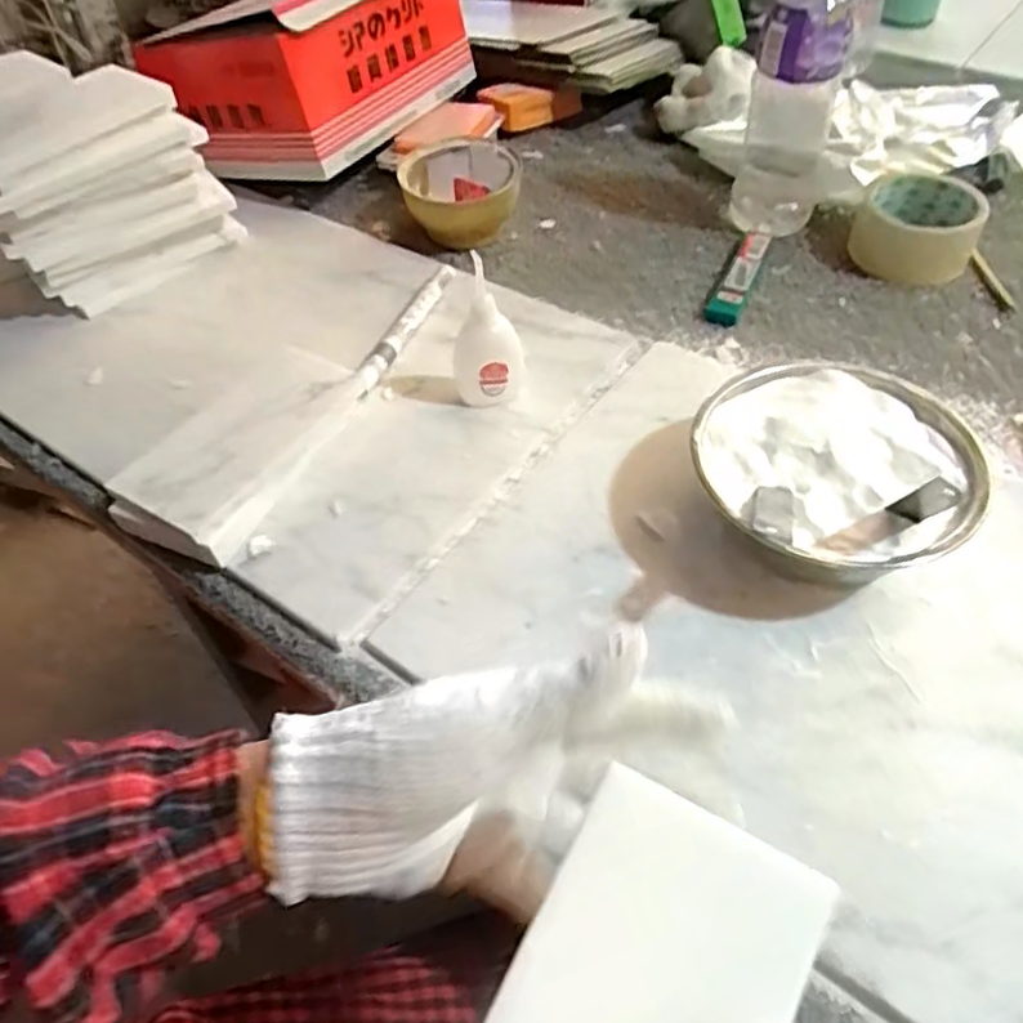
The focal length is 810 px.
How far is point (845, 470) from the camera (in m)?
0.42
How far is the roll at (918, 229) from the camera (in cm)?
62.9
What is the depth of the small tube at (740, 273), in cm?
62.4
